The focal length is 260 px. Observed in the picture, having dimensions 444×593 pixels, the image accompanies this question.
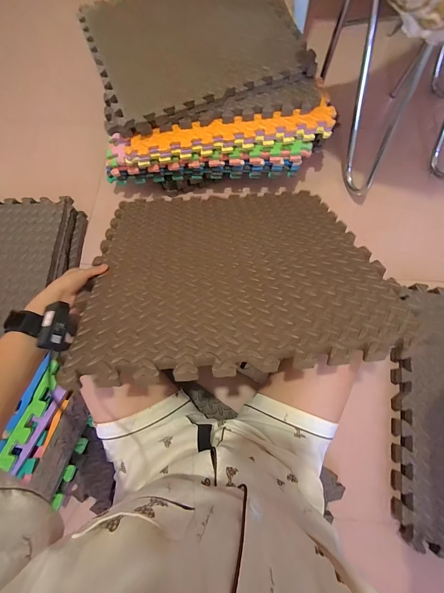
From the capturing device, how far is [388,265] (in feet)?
2.65

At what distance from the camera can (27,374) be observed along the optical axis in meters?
0.38

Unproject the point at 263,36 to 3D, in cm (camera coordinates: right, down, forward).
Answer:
(13.2, -83.5, 82.9)

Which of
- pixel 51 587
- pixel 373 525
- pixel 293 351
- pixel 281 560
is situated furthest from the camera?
pixel 373 525

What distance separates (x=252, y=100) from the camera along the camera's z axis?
749 mm

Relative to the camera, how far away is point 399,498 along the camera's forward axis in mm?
633

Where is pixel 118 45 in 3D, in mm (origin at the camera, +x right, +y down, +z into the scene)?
(-356, -864, 890)

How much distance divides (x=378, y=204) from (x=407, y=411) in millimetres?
653

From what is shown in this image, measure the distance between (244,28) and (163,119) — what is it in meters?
0.46

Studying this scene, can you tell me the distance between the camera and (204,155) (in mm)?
774

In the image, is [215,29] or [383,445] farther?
[215,29]

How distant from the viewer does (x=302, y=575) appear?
0.20m

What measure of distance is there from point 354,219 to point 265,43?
0.63m

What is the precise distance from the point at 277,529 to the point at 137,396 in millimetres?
351

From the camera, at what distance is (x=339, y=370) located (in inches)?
19.13

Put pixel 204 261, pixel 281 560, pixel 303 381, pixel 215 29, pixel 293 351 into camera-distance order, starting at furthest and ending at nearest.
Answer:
pixel 215 29 → pixel 204 261 → pixel 303 381 → pixel 293 351 → pixel 281 560

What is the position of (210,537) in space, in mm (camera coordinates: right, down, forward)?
(-10, 203, 218)

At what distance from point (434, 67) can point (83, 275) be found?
5.110ft

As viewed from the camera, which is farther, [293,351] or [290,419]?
[290,419]

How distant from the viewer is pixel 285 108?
76.3 centimetres

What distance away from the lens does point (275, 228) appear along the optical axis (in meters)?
0.67

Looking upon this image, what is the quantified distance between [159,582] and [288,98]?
3.298 ft

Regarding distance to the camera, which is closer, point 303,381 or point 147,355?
point 147,355
